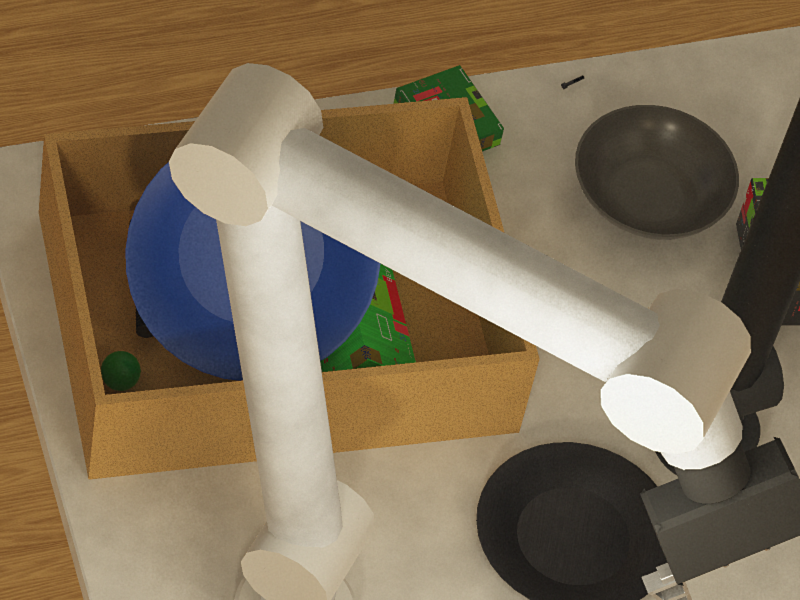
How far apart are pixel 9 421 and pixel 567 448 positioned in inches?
42.97

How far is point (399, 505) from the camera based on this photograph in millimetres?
3180

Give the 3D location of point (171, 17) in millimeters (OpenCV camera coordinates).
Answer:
(-292, -361, 4509)

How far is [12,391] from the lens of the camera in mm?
4147

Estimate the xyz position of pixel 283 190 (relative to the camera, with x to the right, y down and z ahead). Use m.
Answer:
(-0.086, -0.080, 2.589)

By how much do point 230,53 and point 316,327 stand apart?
53.71 inches

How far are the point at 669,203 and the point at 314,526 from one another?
2.172ft

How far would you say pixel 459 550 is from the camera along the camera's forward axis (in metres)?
3.160

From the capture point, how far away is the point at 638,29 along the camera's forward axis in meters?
4.596

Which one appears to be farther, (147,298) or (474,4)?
(474,4)

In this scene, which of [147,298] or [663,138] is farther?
[663,138]

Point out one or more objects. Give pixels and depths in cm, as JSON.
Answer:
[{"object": "plate", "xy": [569, 524], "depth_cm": 318.6}, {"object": "ball", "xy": [120, 370], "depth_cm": 318.3}]

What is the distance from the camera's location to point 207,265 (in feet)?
10.359

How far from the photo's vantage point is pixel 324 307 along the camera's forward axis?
3174mm

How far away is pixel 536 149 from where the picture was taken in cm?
343.9

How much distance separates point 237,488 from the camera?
316.9cm

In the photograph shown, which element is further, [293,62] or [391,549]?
[293,62]

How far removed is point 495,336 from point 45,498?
0.972 m
